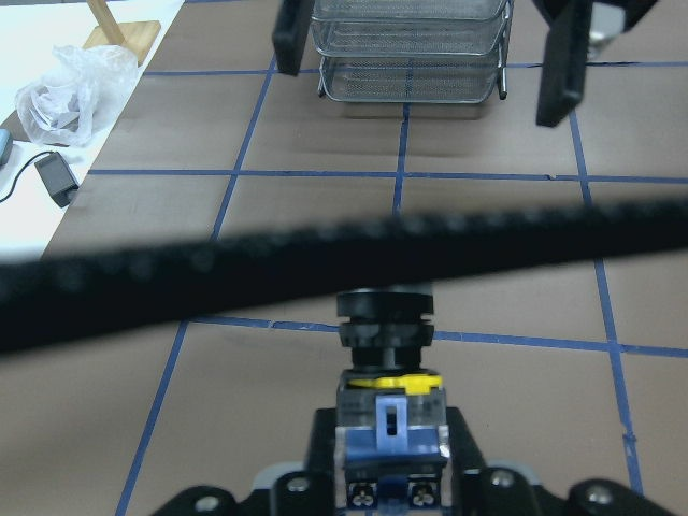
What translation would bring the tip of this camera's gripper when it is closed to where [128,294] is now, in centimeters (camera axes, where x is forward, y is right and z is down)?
(7.2, -11.4, -4.2)

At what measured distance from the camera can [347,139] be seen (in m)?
0.74

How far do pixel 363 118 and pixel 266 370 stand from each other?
41.1 centimetres

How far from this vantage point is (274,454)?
0.50 m

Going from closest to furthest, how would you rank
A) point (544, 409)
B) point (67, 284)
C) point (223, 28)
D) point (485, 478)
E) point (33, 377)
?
point (485, 478) < point (67, 284) < point (544, 409) < point (33, 377) < point (223, 28)

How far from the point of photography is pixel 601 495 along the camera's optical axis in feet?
0.34

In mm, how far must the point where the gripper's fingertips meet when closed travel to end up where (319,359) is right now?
392

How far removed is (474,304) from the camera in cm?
56.4

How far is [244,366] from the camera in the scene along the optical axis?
55.3cm

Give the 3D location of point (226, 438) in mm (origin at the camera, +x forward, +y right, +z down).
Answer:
(511, -124, 182)

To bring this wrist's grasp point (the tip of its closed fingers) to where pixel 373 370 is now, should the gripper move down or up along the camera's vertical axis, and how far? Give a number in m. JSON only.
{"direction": "up", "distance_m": 0.029}

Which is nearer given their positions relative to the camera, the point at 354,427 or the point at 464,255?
the point at 354,427

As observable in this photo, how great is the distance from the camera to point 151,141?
783mm

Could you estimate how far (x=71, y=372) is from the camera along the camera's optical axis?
22.57 inches

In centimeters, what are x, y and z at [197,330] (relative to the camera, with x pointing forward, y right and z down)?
(58.5, -17.6, 8.3)

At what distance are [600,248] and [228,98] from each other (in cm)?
66.7

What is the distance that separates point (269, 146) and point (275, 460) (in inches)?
17.70

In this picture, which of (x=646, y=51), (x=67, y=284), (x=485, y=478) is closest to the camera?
(x=485, y=478)

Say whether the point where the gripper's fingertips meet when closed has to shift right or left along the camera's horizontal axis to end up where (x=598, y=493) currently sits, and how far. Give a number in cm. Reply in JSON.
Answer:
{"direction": "right", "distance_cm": 4.0}

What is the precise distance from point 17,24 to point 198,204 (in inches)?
32.73

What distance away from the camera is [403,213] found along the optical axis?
64.8 cm

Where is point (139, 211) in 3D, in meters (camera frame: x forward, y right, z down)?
(0.702, -0.292, -0.069)

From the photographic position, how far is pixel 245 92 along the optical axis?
0.82 meters

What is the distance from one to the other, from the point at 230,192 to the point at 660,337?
0.55 metres

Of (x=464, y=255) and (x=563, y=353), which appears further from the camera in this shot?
(x=563, y=353)

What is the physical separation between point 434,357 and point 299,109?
458 mm

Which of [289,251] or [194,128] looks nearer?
[289,251]
